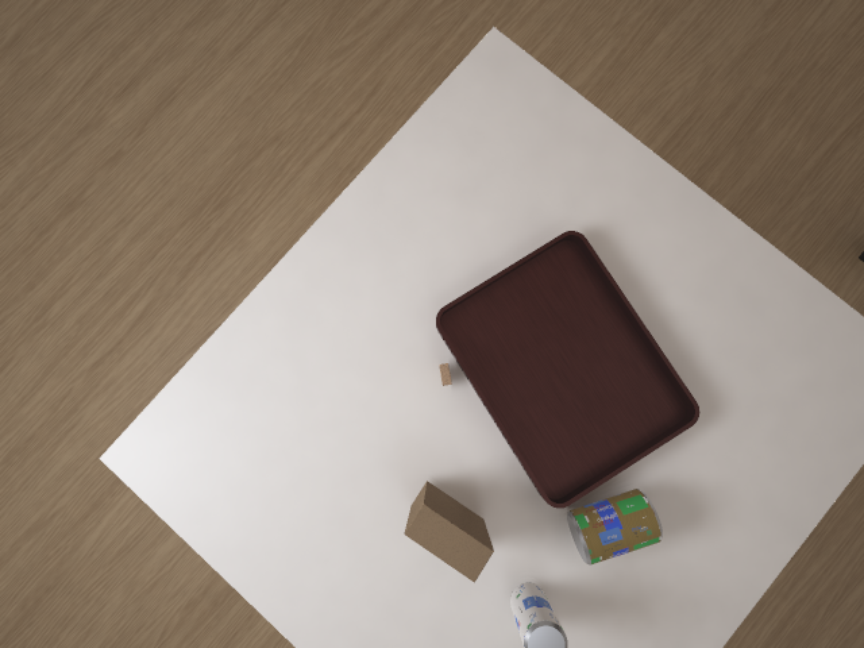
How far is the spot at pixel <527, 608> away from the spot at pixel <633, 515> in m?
About 0.188m
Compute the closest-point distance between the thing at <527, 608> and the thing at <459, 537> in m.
About 0.091m
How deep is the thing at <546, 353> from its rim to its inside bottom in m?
About 0.028m
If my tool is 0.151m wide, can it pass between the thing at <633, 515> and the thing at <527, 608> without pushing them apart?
No
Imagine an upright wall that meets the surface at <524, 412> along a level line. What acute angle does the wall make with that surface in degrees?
About 90 degrees
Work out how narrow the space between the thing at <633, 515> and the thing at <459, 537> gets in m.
About 0.118m
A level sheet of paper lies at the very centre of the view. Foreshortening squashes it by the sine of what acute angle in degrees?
About 83 degrees
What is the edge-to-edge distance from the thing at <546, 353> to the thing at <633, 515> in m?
About 0.007m
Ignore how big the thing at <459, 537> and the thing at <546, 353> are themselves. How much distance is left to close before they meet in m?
About 0.089m
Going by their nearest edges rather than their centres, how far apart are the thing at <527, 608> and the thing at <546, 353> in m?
About 0.117m
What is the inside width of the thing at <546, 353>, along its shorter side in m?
About 0.250m
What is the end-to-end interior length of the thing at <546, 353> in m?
About 0.324m
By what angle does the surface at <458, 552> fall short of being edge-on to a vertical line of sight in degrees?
About 90 degrees
